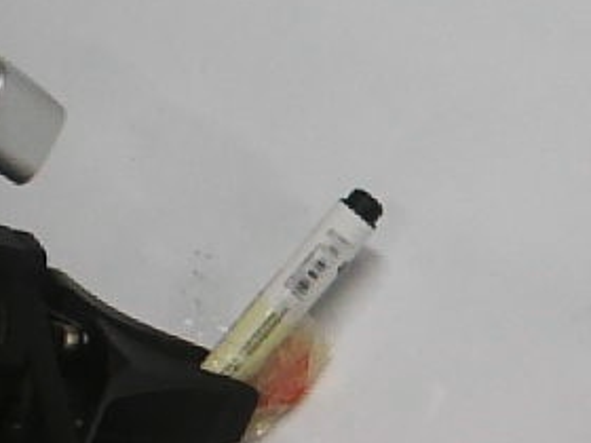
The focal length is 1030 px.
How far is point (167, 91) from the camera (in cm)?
43.6
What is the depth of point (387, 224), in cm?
37.0
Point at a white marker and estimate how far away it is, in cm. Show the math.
Position in the image: (342, 235)
Endpoints: (223, 374), (372, 196)
Span in pixels = √((372 - 223)² + (374 - 196)²) = 232 px
Real span ≈ 8.0 cm
Distance from the camera = focal length · real span / span in pixels = 1030 · 8.0 / 232 = 35.5 cm
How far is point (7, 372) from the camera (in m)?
0.27
